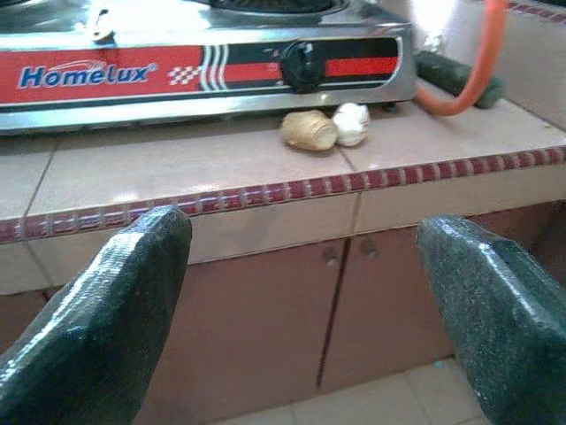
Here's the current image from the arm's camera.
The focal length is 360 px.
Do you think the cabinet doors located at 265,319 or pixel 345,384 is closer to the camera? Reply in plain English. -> Weighing the cabinet doors located at 265,319 against pixel 345,384 for camera distance, the nearer is the cabinet doors located at 265,319.
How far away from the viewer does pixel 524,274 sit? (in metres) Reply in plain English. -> From where the picture was taken, pixel 524,274 is about 0.066 m away.
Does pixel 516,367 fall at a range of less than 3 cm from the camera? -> no
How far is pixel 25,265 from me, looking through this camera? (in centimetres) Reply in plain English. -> In camera coordinates, pixel 25,265 has a depth of 29.7 cm.
